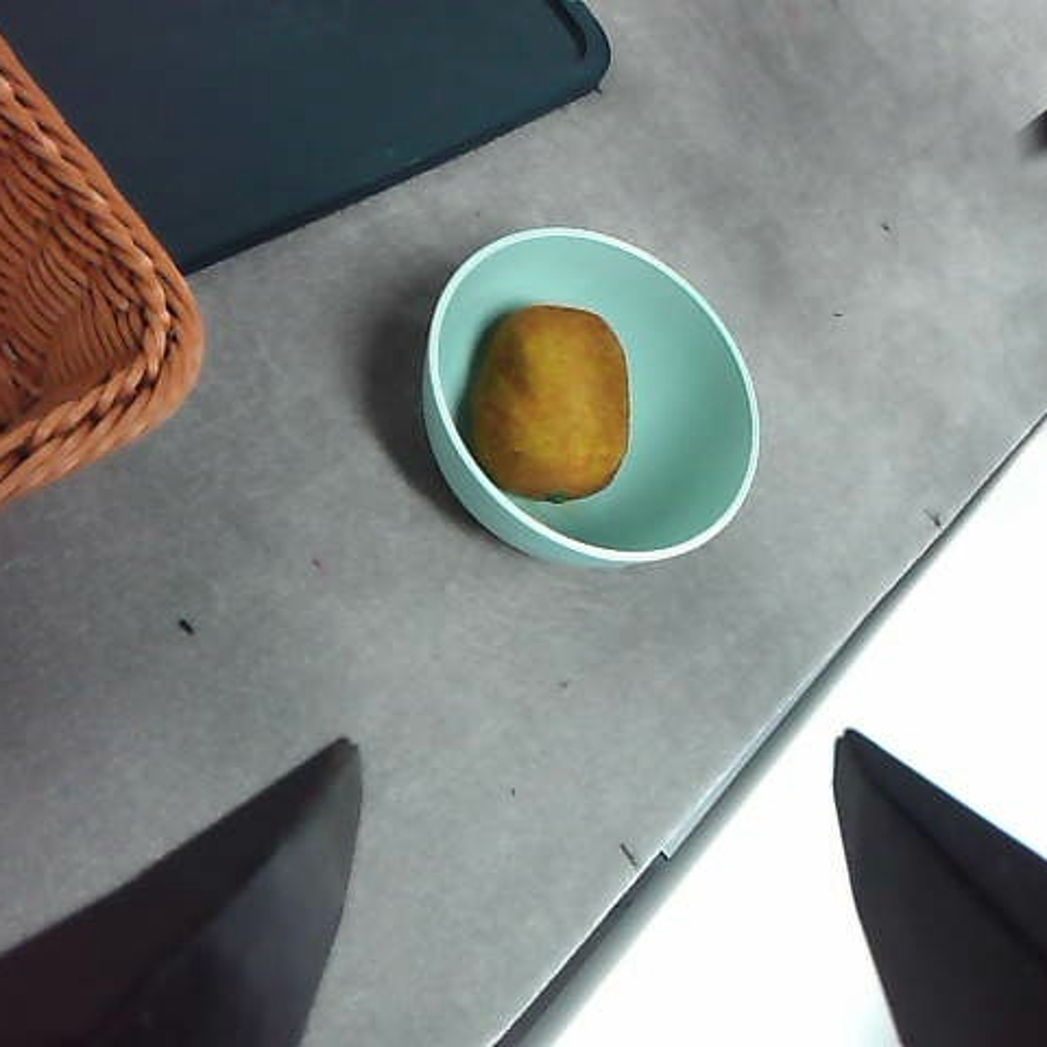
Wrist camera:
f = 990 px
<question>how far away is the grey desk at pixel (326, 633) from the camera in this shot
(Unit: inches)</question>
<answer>Depth: 12.3 in.</answer>
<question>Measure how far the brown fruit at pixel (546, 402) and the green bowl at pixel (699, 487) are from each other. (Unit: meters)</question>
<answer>0.067 m</answer>
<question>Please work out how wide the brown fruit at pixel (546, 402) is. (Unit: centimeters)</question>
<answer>My estimate is 5.5 cm.</answer>
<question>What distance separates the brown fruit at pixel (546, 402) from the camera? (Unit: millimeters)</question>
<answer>Its depth is about 324 mm.</answer>
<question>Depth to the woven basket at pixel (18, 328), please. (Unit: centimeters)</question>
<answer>Maybe 28.4 cm.</answer>
